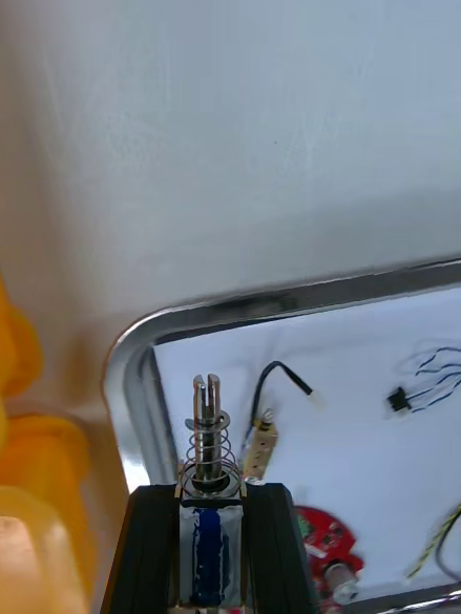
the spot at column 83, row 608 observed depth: 18 centimeters.
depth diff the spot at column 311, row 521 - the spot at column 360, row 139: 5 centimeters.
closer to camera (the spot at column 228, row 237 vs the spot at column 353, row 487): The spot at column 228, row 237.
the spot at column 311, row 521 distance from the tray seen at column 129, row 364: 16 centimeters.
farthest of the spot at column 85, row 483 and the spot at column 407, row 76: The spot at column 85, row 483.
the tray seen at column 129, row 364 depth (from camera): 19 centimeters.
